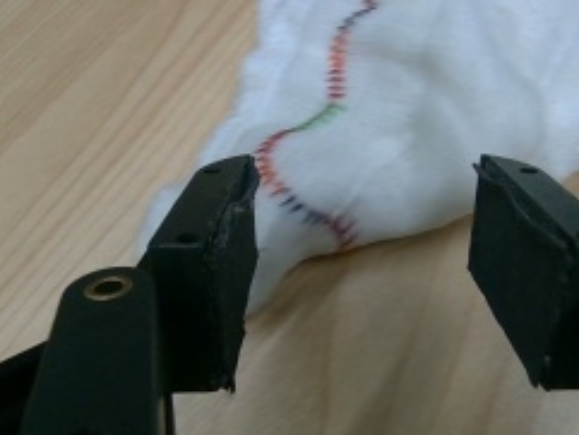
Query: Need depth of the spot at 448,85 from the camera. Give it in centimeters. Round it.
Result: 11 centimeters
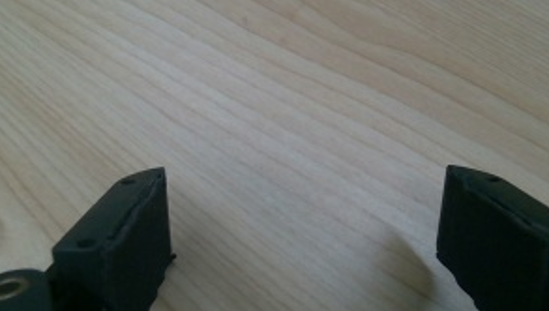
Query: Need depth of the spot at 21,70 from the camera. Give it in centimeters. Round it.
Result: 13 centimeters
